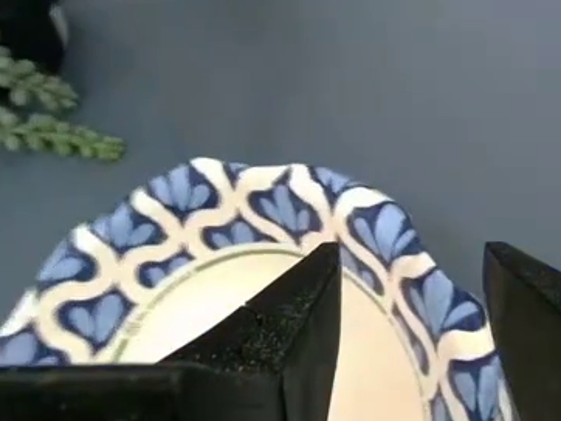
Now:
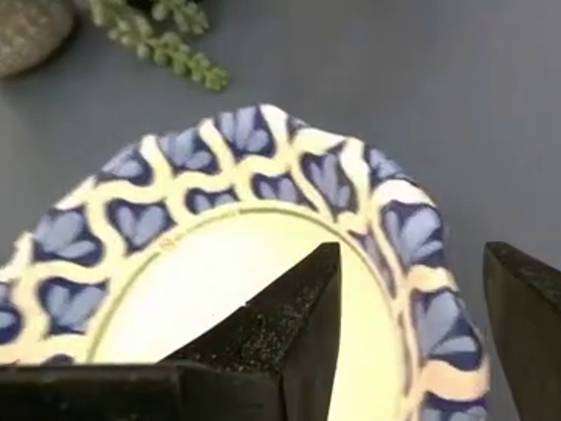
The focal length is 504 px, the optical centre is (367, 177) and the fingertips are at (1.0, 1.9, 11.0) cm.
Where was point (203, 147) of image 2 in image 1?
[143, 220]
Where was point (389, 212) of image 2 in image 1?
[356, 220]
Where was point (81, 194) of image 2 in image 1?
[25, 312]
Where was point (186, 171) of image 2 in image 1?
[131, 248]
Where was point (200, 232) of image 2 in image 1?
[163, 304]
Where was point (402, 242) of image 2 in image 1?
[377, 242]
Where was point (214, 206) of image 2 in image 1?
[170, 273]
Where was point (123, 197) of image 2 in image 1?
[72, 298]
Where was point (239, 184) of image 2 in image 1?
[190, 243]
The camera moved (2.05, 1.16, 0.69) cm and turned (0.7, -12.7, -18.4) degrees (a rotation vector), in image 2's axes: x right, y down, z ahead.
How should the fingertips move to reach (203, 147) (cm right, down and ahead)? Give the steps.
Same point in image 1: (143, 220)
Lens distortion: small
Without the rotation = (143, 220) rotated by (-0.7, 12.7, 18.4) degrees = (262, 172)
Parallax in x = 262 - 203 = 59 px
Pixels from centre = 262 - 367 = -105 px
Depth = (focal length × move right - pixels from centre × move ahead) / parallax = (504 × 2.05 - (-105) × 0.69) / 59 = (1033.2 - (-72.45)) / 59 = 1105.65 / 59 = 18.7 cm
Right of the camera = (x - centre x) × depth / focal length = (203 - 367) × 18.7 / 504 = -6.1 cm
Down from the camera = (y - centre y) × depth / focal length = (147 - 177) × 18.7 / 504 = -1.1 cm
From the fingertips = (right, down, depth) - fingertips = (-6.1, -1.1, 18.7) - (1.0, 1.9, 11.0) = (-7.1, -3.0, 7.7) cm
Would the fingertips close on that exact spot? no
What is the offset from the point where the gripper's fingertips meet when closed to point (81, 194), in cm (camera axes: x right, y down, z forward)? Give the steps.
Same point in image 1: (25, 312)
Lens distortion: small
Without the rotation = (25, 312) rotated by (-0.7, 12.7, 18.4) degrees = (145, 217)
Parallax in x = 145 - 81 = 64 px
Pixels from centre = 145 - 367 = -222 px
Depth = (focal length × move right - pixels from centre × move ahead) / parallax = (504 × 2.05 - (-222) × 0.69) / 64 = (1033.2 - (-153.18)) / 64 = 1186.38 / 64 = 18.5 cm
Right of the camera = (x - centre x) × depth / focal length = (81 - 367) × 18.5 / 504 = -10.5 cm
Down from the camera = (y - centre y) × depth / focal length = (194 - 177) × 18.5 / 504 = 0.6 cm
From the fingertips = (right, down, depth) - fingertips = (-10.5, 0.6, 18.5) - (1.0, 1.9, 11.0) = (-11.5, -1.3, 7.5) cm
Would the fingertips close on that exact spot? no
